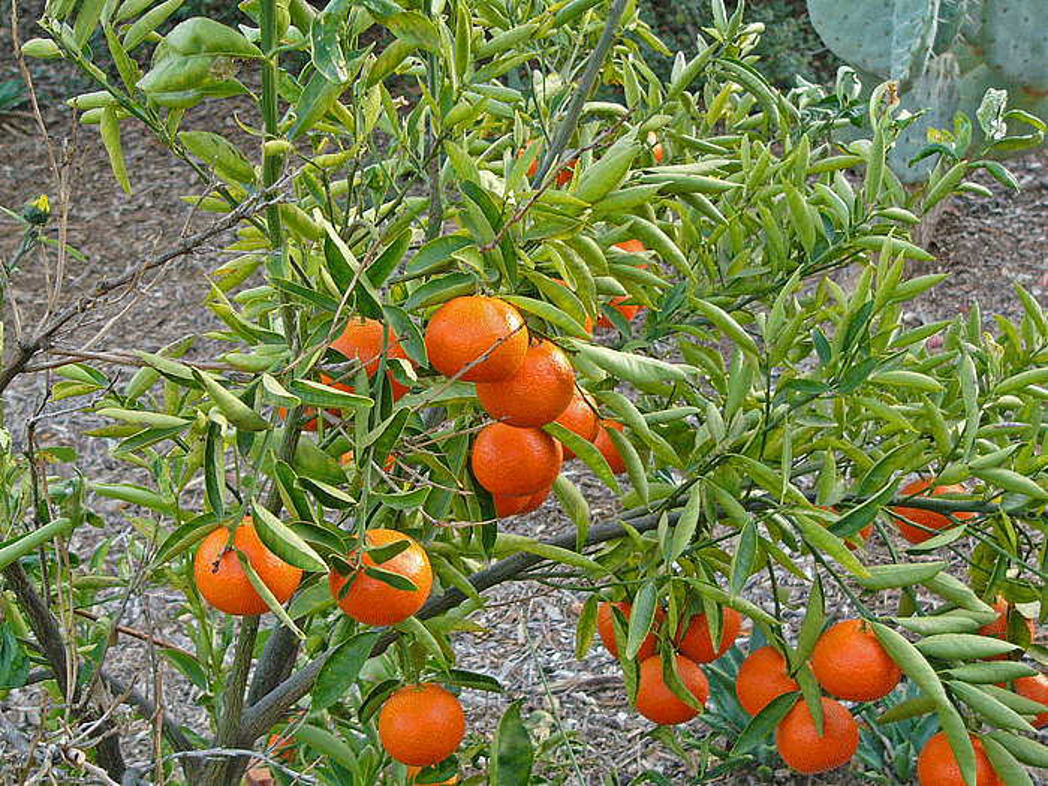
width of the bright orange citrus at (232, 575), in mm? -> 65mm
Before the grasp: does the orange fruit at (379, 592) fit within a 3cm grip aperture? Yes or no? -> no
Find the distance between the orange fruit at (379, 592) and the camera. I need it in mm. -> 905mm
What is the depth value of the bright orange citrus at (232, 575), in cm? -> 90cm
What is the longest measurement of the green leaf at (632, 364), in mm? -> 82mm
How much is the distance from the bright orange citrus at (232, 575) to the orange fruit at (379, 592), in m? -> 0.09m
